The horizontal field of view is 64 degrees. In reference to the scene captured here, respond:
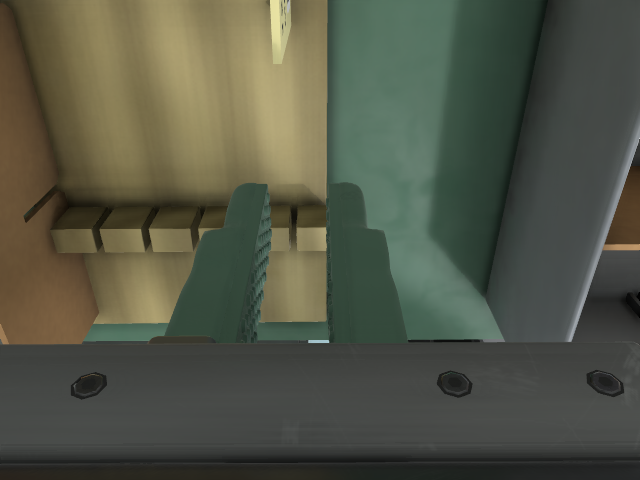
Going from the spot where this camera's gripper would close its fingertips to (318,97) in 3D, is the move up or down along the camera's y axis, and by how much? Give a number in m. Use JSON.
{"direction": "up", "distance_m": 0.069}

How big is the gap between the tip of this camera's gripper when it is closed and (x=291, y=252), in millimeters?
171

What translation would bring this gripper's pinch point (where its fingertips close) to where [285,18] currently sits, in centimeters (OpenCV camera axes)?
(-0.8, -8.2, 4.8)

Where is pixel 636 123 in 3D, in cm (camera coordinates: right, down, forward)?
(11.8, -4.3, 19.1)

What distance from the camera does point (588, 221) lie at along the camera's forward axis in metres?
0.22

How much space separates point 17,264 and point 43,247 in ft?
0.09

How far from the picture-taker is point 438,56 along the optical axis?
0.914 feet

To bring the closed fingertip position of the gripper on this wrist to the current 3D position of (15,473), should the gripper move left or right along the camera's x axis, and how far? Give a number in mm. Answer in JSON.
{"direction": "left", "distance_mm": 28}

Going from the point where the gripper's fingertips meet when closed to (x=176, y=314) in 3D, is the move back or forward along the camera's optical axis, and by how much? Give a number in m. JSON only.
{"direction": "back", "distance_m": 0.060}

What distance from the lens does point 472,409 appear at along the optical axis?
0.220 ft

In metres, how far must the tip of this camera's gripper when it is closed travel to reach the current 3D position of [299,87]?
0.14

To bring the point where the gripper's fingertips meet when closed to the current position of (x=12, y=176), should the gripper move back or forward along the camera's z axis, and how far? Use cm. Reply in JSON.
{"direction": "forward", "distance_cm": 9.3}

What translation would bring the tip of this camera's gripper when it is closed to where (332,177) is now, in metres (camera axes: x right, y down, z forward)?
(0.014, -0.029, 0.151)

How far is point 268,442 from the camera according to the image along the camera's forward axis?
63 millimetres

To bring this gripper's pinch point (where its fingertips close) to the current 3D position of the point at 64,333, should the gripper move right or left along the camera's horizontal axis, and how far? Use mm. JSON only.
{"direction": "left", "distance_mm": 146}

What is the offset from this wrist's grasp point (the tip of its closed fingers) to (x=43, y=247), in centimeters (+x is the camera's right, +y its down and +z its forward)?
(-14.7, 1.3, 12.1)

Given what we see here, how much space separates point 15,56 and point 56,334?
0.15m

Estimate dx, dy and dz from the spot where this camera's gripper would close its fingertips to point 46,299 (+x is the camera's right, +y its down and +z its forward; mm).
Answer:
(-147, 43, 124)

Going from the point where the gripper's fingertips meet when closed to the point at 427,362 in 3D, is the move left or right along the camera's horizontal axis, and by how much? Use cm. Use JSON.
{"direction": "right", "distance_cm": 2.2}
